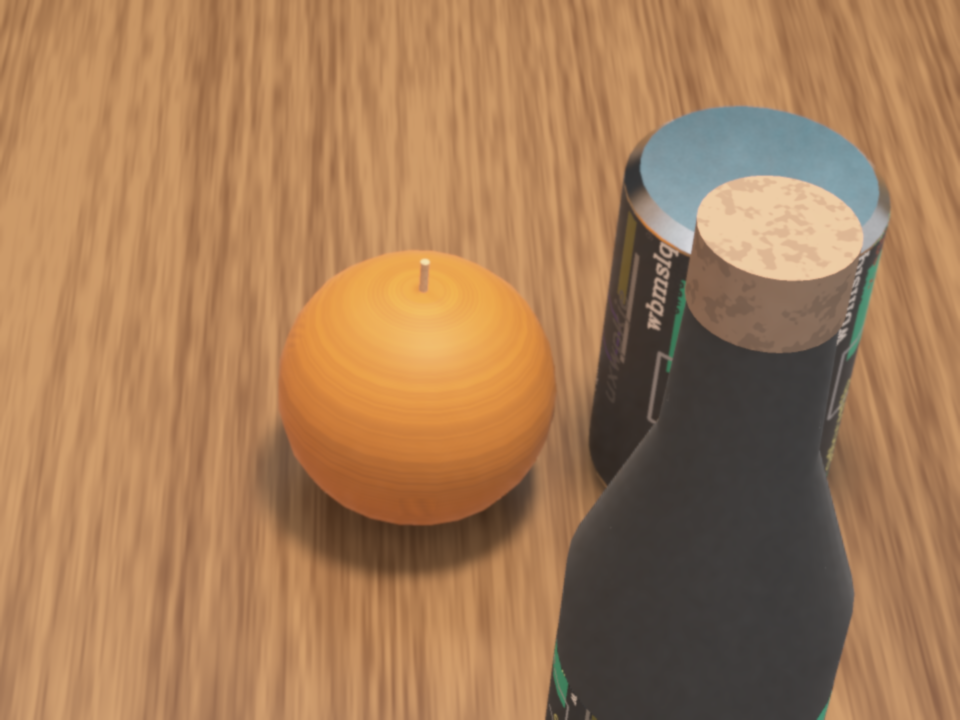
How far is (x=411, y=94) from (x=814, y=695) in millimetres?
411

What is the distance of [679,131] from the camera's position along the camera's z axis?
0.625 metres

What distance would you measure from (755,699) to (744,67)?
0.444m

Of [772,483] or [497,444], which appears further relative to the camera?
[497,444]

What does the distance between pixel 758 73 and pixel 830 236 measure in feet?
1.496

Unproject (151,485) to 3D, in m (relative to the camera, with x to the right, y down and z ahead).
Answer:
(-0.098, 0.037, 0.662)

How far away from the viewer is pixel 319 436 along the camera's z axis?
2.030ft

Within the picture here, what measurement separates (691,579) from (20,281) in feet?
1.176

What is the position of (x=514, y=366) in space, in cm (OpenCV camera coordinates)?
(1.0, 0.2, 61.8)

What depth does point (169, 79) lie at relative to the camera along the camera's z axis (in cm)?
81.5

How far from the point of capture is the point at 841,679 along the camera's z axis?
0.623 meters

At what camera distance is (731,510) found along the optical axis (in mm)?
424

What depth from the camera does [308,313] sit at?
24.82 inches

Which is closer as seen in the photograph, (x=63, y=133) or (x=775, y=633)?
(x=775, y=633)

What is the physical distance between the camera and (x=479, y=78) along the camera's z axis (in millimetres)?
829

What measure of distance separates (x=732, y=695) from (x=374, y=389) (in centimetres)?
19.4

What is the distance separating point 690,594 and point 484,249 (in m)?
0.335

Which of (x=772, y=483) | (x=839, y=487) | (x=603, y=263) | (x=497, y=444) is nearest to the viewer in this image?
(x=772, y=483)

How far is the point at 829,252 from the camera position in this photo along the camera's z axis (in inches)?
15.52

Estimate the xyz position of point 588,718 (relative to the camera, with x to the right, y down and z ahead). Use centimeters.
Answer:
(2.3, 7.5, 46.3)

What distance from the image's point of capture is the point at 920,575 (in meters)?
0.655

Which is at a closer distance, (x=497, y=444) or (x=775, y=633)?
(x=775, y=633)

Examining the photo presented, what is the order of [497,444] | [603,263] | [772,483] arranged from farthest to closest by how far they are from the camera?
[603,263] → [497,444] → [772,483]
